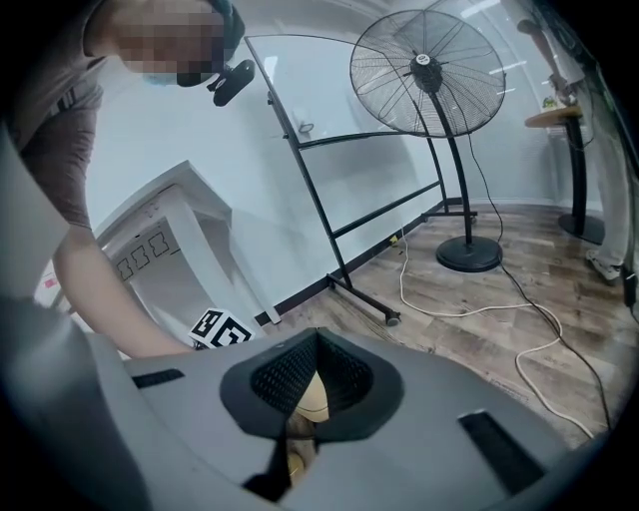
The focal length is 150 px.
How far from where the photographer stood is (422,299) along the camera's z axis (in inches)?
23.75

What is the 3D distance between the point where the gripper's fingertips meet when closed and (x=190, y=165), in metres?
0.377

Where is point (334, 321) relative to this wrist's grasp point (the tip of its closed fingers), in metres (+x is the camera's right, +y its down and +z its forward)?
(0.093, 0.304, 0.617)

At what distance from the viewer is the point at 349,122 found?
0.654 meters

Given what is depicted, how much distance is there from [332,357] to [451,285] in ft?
2.673

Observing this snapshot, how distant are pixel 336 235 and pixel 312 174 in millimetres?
502

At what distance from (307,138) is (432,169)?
175.1 centimetres

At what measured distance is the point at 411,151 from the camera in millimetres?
1273

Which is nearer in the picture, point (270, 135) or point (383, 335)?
point (383, 335)

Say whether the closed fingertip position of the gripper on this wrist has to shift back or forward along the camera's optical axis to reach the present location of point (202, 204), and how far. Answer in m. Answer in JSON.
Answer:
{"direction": "forward", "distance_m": 0.310}

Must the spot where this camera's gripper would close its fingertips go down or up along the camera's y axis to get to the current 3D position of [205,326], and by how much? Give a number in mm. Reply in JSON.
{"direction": "down", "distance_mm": 65}

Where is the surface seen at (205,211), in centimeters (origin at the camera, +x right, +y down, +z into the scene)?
(-38.4, -13.9, 43.4)

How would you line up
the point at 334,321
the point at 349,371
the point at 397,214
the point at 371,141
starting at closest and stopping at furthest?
the point at 349,371 → the point at 334,321 → the point at 371,141 → the point at 397,214

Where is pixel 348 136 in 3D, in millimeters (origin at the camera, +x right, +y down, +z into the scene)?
(161, -604, 667)

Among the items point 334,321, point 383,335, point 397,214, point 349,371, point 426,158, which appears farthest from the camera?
point 426,158

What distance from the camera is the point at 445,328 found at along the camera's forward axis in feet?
1.393

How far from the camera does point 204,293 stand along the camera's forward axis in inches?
29.92

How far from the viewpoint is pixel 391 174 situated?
1187mm

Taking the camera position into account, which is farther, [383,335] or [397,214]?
[397,214]

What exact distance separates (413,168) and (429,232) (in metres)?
0.708

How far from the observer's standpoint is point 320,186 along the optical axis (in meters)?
0.959

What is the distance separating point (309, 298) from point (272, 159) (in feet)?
3.098

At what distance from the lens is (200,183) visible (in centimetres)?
30.9

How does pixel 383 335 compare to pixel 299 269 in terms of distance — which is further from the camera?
pixel 299 269

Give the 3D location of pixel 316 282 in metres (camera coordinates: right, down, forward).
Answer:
(-0.015, 0.214, 1.024)

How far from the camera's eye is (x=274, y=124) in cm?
79.0

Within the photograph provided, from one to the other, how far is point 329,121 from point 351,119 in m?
0.149
